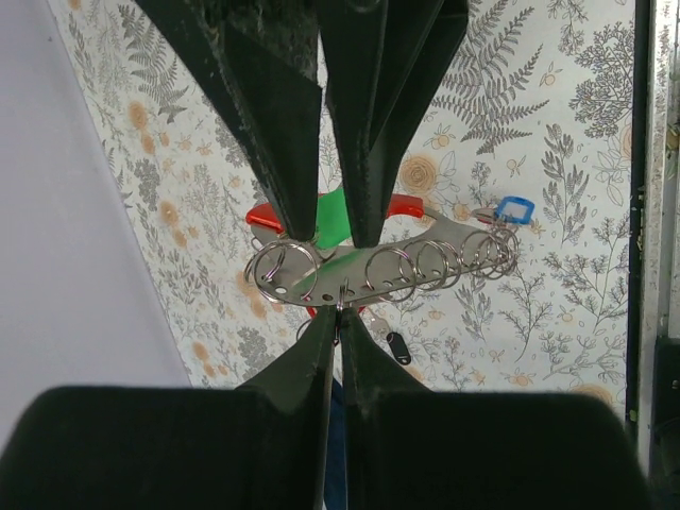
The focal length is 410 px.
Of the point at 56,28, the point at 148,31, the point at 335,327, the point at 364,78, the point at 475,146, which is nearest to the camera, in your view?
the point at 364,78

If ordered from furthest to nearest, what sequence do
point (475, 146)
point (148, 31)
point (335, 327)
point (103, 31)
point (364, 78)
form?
point (103, 31) > point (148, 31) > point (475, 146) > point (335, 327) > point (364, 78)

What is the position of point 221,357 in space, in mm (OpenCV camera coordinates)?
(-210, 168, 717)

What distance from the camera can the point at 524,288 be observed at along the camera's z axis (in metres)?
0.410

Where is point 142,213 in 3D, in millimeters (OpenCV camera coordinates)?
(-327, -78, 673)

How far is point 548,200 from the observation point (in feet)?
1.208

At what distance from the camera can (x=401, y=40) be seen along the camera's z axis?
0.109m

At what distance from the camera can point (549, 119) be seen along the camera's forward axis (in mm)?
344

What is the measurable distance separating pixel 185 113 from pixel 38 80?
0.863 feet

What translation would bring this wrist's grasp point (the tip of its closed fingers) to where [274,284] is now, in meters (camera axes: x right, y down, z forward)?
(-0.022, -0.010, 0.009)

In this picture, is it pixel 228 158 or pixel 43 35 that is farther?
pixel 43 35

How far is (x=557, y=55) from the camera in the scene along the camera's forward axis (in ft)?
1.067

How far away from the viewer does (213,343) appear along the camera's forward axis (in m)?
0.714

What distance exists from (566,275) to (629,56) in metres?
0.185

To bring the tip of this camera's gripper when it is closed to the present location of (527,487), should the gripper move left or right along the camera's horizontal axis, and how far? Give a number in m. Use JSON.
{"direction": "right", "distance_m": 0.018}

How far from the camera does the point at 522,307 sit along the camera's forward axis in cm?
41.8

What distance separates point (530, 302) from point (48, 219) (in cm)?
67.4

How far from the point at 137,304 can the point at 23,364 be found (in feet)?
0.626

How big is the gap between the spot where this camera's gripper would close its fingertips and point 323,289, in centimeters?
1.1

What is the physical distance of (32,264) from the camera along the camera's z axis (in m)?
0.599

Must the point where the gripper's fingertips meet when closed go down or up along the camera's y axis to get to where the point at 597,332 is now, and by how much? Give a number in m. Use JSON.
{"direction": "down", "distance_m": 0.049}

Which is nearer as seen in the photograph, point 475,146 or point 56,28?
point 475,146

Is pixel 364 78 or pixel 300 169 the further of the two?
pixel 300 169

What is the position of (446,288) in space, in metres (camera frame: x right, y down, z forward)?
(0.114, 0.030, 0.451)

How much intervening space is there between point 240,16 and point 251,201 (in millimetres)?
457

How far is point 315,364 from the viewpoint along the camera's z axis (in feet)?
0.294

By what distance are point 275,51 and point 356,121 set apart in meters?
0.034
